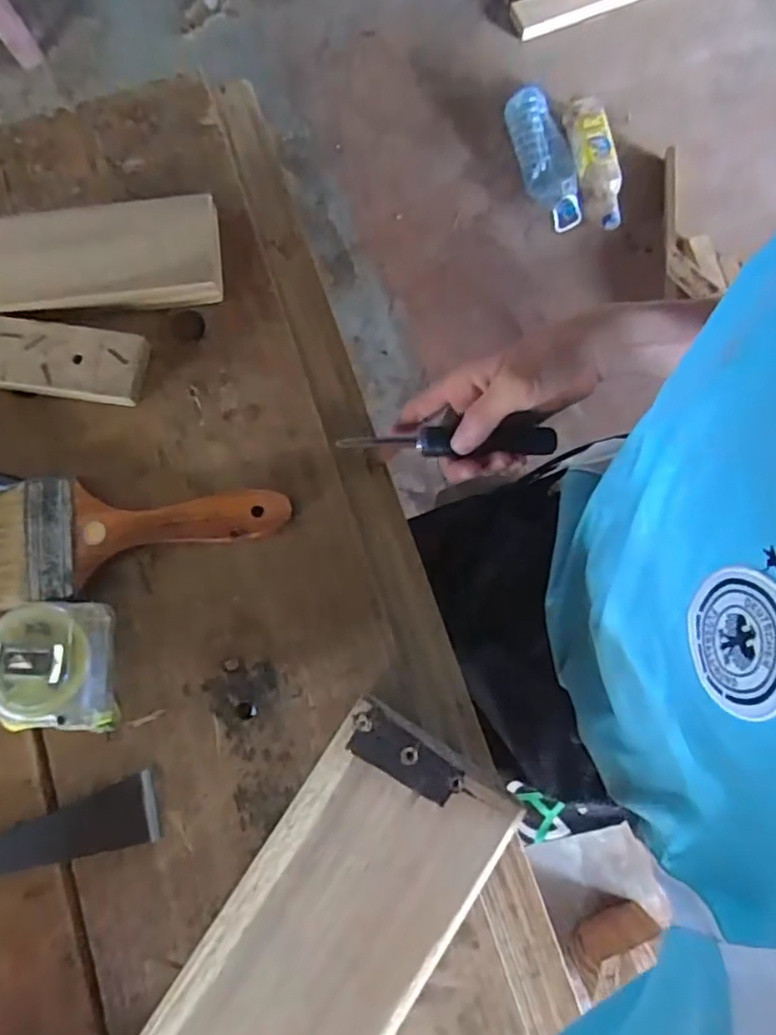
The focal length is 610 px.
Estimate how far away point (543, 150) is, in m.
1.224
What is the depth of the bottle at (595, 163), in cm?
127.2
